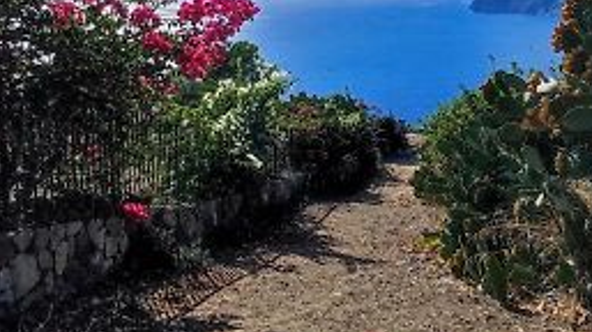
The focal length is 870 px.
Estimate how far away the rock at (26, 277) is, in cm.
530.1
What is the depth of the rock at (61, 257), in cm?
566.0
